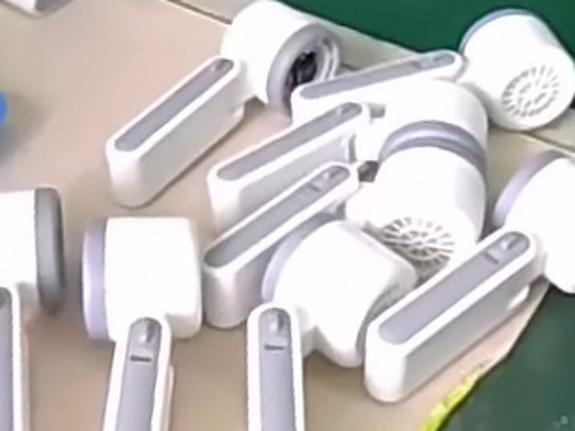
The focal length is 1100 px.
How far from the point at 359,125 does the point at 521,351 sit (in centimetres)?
15.4

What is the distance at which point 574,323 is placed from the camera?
0.567 meters

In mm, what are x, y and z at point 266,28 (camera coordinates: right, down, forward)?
(-13, -114, 665)

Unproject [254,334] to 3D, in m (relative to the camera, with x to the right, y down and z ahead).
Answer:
(-0.014, 0.052, 0.488)

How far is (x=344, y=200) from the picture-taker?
575 mm

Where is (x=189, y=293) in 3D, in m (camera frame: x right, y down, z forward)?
(-0.045, 0.036, 0.514)

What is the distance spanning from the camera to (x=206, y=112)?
2.070 feet

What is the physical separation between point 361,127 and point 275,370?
0.621 feet

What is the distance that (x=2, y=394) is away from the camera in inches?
18.38

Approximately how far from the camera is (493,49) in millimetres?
658

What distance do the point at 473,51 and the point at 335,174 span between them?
0.146 m

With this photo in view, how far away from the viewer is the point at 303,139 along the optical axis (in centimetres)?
60.3

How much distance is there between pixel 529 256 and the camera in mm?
539

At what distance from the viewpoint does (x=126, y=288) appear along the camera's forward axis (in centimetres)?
50.8

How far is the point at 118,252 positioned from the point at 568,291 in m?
0.227

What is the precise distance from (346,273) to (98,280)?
115mm

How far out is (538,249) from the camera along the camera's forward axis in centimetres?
54.8
